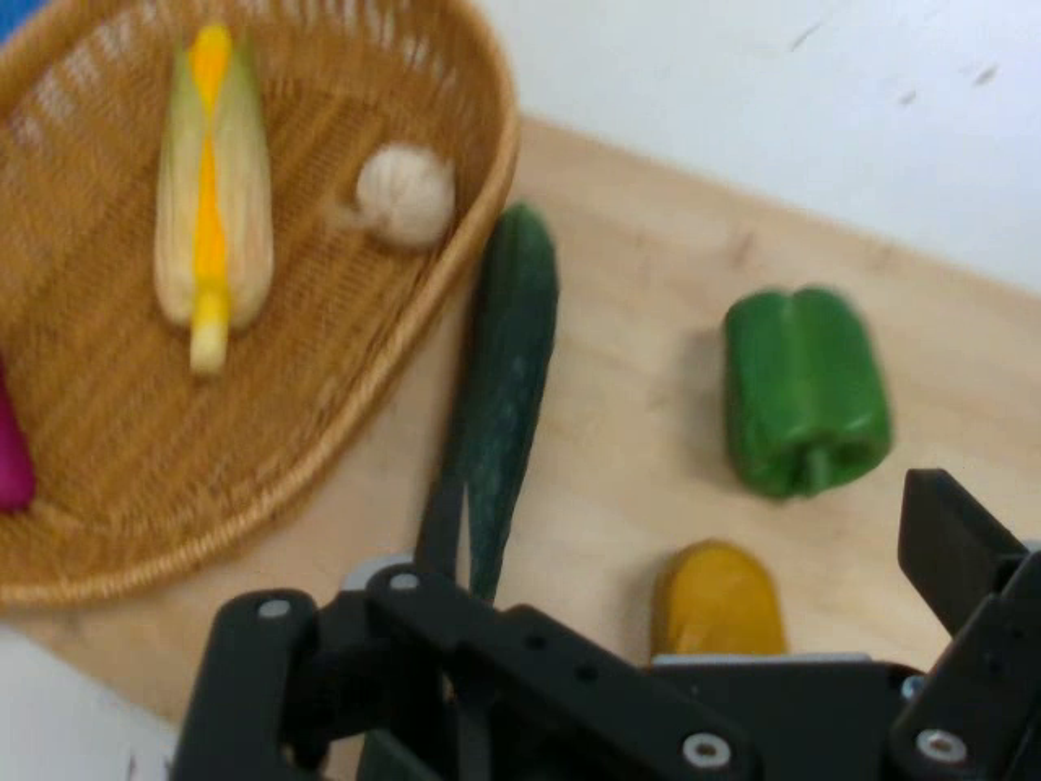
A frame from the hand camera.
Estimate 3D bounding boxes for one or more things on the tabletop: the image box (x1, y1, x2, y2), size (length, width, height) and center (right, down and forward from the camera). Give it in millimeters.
green bell pepper: [724, 288, 893, 498]; [78, 60, 63]; [116, 6, 428] mm
yellow vegetable: [155, 24, 273, 374]; [192, 50, 65]; [-146, -93, 496] mm

